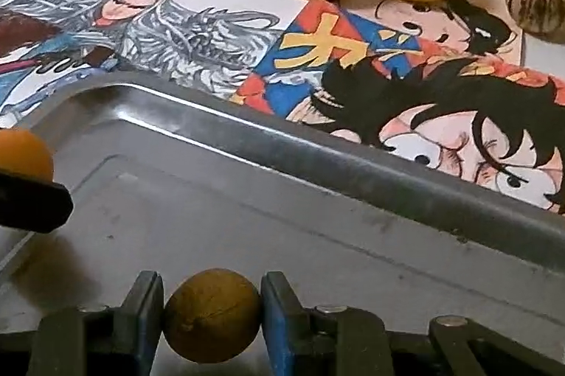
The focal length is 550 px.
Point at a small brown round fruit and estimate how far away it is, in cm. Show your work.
Location: (213, 315)
Edges: (212, 268), (212, 364)
Span in the image = 364 - 268 = 96 px
True span ≈ 2.5 cm
Distance = focal length · true span / span in the image = 550 · 2.5 / 96 = 14.3 cm
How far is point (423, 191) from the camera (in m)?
0.212
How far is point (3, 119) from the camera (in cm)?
27.1
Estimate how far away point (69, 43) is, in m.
0.311
